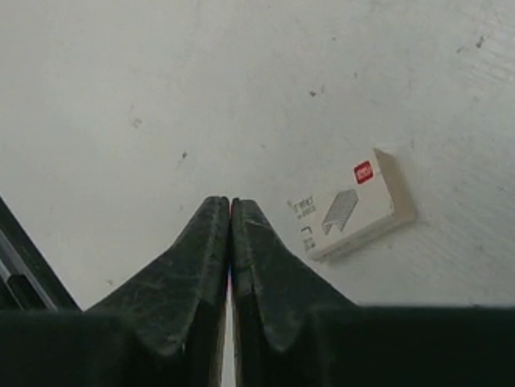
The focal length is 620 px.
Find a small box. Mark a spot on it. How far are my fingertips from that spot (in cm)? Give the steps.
Where the fingertips would meet: at (229, 211), depth ~ 14.9 cm
Small box: at (361, 205), depth ~ 26.0 cm
Ahead = object depth - fingertip depth = 26.0 - 14.9 = 11.1 cm
Right of the fingertips ~ 5.3 cm
Down from the fingertips ~ 1.2 cm
Straight-line distance = sqrt(ahead**2 + right**2 + down**2) = sqrt(11.1**2 + 5.3**2 + 1.2**2) = 12.4 cm
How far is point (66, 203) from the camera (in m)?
0.451
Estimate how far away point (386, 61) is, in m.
0.279
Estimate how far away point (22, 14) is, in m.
0.528
